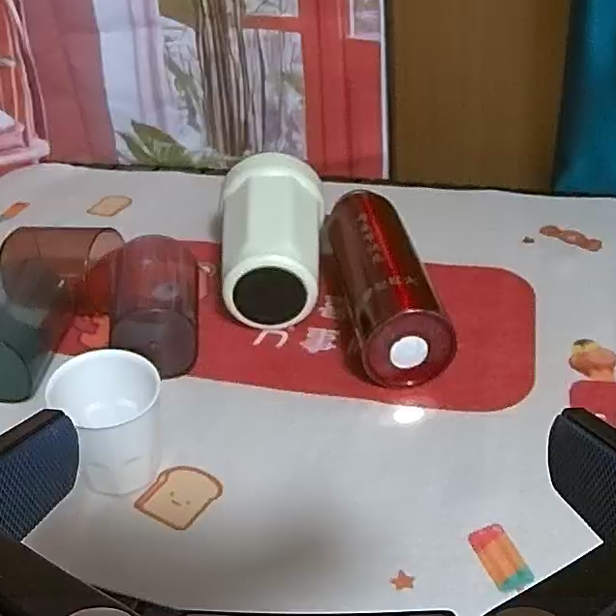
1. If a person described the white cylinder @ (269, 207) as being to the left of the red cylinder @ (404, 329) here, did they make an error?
no
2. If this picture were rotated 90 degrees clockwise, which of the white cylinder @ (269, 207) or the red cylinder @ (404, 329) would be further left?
the red cylinder
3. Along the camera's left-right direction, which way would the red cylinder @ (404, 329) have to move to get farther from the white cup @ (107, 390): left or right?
right
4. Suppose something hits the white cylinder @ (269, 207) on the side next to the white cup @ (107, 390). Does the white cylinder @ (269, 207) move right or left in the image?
right
